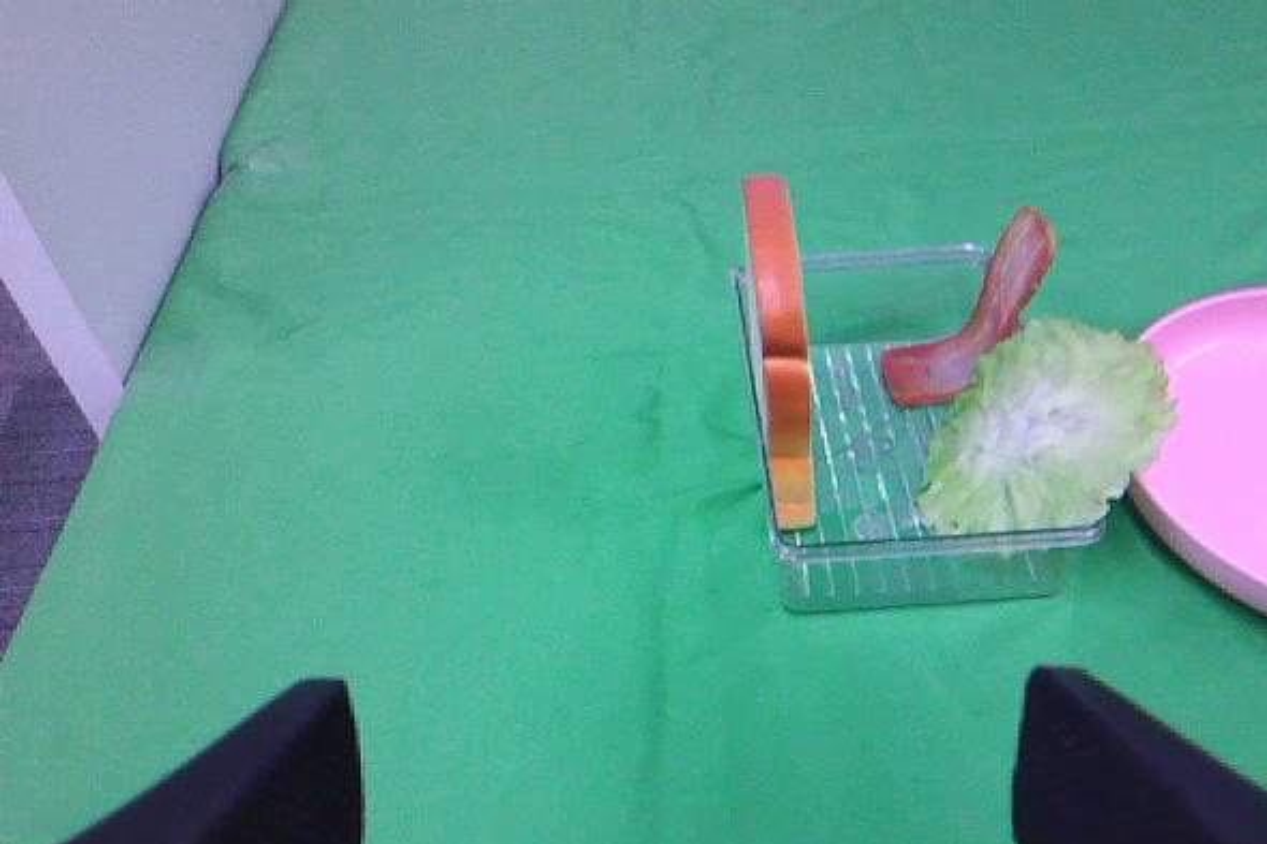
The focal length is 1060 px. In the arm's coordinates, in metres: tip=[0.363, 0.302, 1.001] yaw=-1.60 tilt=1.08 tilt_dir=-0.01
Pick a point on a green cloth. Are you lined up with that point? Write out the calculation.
Green cloth: at (432, 456)
Going straight down, the gripper lands: below the picture
Error right in the picture ~ -0.127 m
Error up in the picture ~ 0.294 m
Picture right, in the arm's axes = (cos(yaw), sin(yaw)) = (cos(-1.60), sin(-1.60)) = (-0.029, -1.000)
Picture up, in the arm's axes = (-sin(yaw), cos(yaw)) = (1.000, -0.029)
Move = error right * picture right + error up * picture up = -0.127 * (-0.029, -1.000) + 0.294 * (1.000, -0.029) = (0.298, 0.118) m
Target = tip + move = (0.363, 0.302) + (0.298, 0.118) = (0.661, 0.420) m
Distance to move = sqrt(0.298**2 + 0.118**2) = 0.321 m
Lined up (within 0.02 m)? 0.321 >= 0.02, so no
